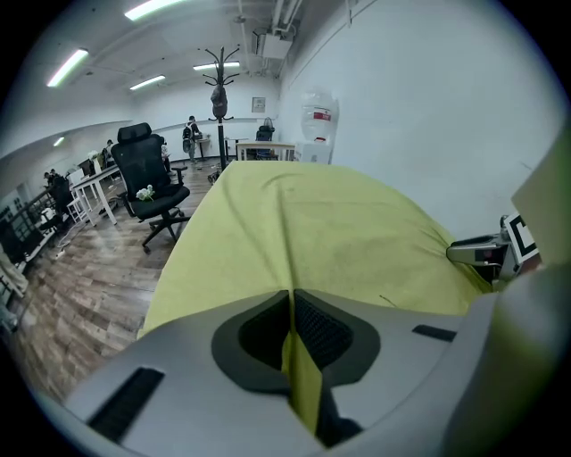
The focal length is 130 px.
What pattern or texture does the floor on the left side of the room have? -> Wood-grain planks
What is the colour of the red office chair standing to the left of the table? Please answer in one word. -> Black
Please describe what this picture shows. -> A wide-angle view from a gripper shows its jaws pinching a yellow-green cloth spread over a table, with another gripper at the right and an office containing a chair, a coat stand and a water dispenser in the background.
How far from point (319, 248) is point (217, 205) (meters)? Number only. -> 0.187
depth check: point (389, 136) vs the tablecloth near (340, 233), which is farther -> point (389, 136)
Would you say point (217, 205) sits under 0.29 m away from the camera? -> Yep
